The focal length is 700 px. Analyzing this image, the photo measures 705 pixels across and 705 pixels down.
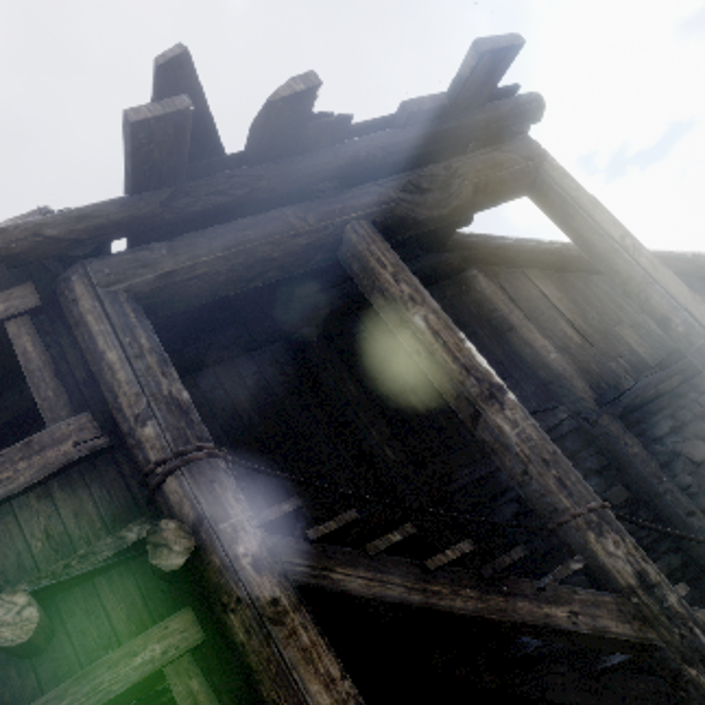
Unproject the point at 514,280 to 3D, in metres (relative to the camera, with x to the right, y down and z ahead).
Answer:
(2.07, -0.89, 9.20)

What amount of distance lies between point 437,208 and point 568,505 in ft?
10.0

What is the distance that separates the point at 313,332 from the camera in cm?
802

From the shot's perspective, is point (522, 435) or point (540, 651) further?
point (540, 651)

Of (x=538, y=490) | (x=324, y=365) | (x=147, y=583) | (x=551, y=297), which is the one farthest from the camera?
(x=551, y=297)

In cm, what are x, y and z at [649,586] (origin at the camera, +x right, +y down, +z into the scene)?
(199, 157, 458)

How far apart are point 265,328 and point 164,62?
3036 mm

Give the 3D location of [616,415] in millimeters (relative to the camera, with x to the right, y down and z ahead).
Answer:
(3063, 758, 8149)

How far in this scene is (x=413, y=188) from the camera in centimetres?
652

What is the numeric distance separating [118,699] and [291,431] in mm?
3720

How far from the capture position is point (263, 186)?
6040 mm

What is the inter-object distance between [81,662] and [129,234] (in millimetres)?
3240

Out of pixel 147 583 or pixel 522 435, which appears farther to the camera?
pixel 522 435

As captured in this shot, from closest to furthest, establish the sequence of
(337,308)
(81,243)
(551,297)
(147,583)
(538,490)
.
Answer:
(147,583)
(538,490)
(81,243)
(337,308)
(551,297)

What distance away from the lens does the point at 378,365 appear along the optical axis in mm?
8061

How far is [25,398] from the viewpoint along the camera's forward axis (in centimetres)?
692

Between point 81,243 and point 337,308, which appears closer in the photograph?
point 81,243

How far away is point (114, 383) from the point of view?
4.93 m

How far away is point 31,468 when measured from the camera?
458 centimetres

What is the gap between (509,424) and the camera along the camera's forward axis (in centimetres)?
519

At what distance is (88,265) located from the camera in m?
5.36

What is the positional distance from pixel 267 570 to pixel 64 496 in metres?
1.51

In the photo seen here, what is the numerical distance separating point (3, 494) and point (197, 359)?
332 centimetres
